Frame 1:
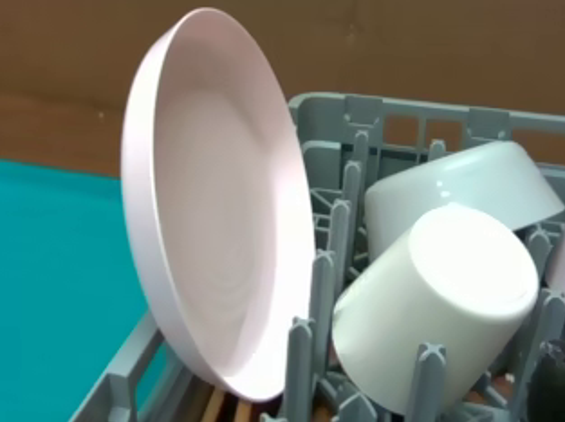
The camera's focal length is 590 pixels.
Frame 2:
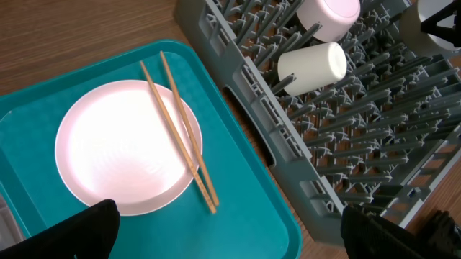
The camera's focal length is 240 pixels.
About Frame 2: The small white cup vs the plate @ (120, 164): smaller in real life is the small white cup.
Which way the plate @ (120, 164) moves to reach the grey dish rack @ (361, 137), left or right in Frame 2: right.
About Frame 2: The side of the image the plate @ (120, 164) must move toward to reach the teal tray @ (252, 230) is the right.
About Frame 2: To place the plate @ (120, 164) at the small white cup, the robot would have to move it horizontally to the right in the image.
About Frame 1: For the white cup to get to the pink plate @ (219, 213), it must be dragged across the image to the left.
